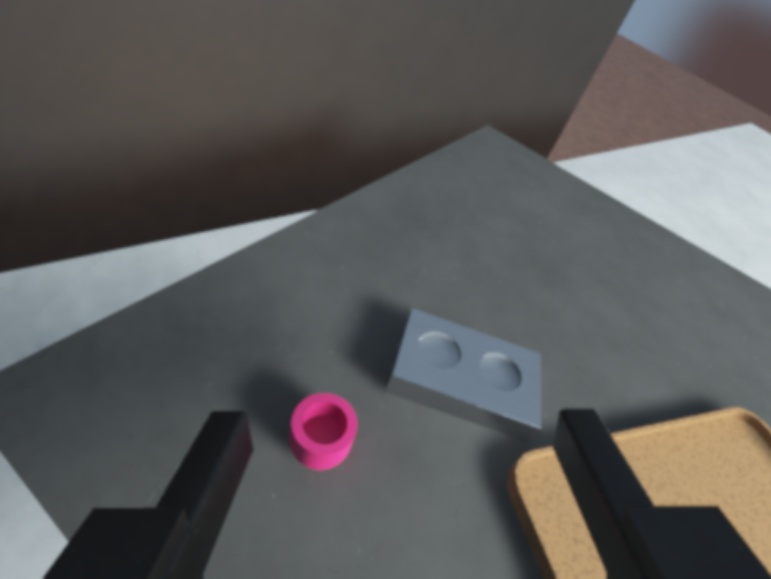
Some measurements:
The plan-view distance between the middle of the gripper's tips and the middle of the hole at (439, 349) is 0.085 metres.
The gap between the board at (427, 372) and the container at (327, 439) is 0.029 metres.
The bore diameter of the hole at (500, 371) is 0.026 metres.
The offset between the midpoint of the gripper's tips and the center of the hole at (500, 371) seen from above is 0.100 metres.
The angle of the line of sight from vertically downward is 45 degrees.
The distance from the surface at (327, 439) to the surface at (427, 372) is 0.063 metres.
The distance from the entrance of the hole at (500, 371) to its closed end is 0.004 metres.
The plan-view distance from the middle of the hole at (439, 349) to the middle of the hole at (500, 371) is 0.037 metres.
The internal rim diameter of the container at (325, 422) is 0.021 metres.
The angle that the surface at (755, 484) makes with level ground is 0 degrees.
